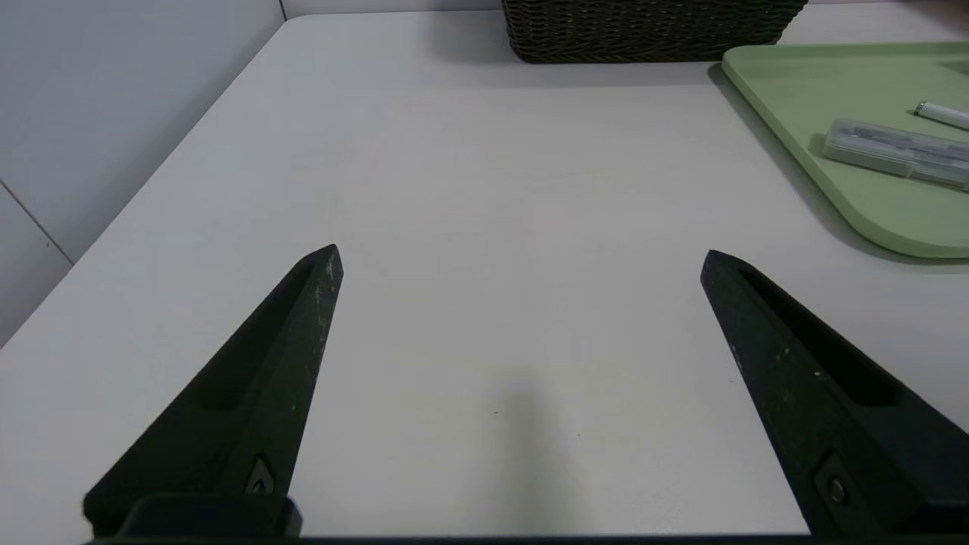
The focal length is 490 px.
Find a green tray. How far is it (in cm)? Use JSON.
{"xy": [805, 84], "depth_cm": 39.2}
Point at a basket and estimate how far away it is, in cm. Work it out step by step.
Position in the image: (563, 31)
Edges: (507, 31), (782, 31)
Size in the image = 782 − 507 = 275 px
Actual size ≈ 23.6 cm
Depth = focal length × actual size ÷ size in the image = 490 × 23.6 ÷ 275 = 42.1 cm
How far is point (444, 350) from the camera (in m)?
0.218
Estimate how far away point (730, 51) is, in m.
0.413
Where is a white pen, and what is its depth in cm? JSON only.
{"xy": [930, 110], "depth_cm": 34.5}
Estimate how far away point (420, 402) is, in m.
0.200
